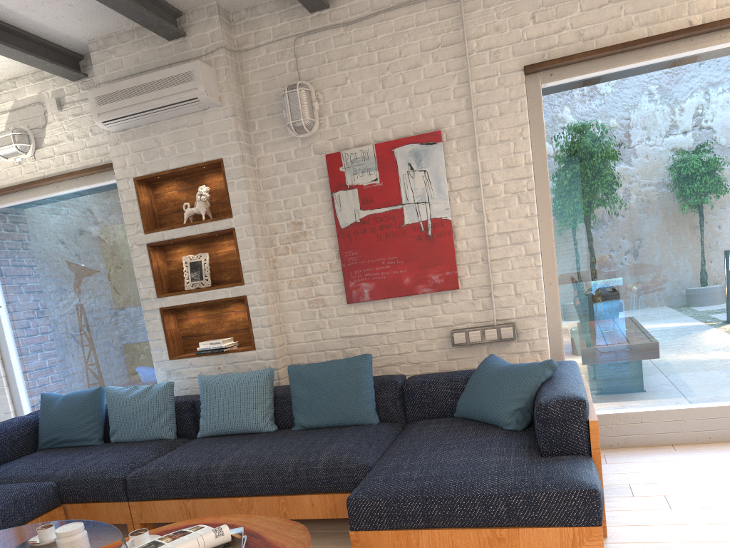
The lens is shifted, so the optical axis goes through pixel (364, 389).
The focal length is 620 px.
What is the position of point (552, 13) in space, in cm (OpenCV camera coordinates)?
(105, -210, 347)

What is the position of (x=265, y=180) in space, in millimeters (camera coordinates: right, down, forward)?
(-661, -1392, 4128)

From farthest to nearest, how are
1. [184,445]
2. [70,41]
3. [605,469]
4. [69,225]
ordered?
[69,225], [70,41], [184,445], [605,469]

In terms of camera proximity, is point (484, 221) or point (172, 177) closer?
point (484, 221)

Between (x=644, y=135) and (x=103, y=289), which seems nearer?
(x=644, y=135)

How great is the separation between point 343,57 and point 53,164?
2300 millimetres

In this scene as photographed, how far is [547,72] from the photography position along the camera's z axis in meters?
3.57

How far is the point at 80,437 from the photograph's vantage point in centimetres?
420

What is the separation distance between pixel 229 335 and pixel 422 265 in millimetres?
1480

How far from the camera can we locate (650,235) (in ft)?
12.0

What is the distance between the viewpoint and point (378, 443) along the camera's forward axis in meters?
3.31

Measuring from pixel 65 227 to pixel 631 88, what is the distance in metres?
4.02

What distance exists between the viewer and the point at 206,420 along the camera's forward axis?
3.90m

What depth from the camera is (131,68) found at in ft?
13.2

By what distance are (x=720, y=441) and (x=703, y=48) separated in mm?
2197

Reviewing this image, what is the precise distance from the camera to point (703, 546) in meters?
2.53

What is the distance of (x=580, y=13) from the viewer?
11.3ft

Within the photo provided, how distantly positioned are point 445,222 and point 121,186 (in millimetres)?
2224

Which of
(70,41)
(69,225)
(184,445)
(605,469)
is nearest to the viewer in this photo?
(605,469)

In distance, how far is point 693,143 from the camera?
11.5ft

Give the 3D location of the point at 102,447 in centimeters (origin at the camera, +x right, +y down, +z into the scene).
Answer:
(-174, 38, 411)

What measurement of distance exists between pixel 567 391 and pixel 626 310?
4.30ft
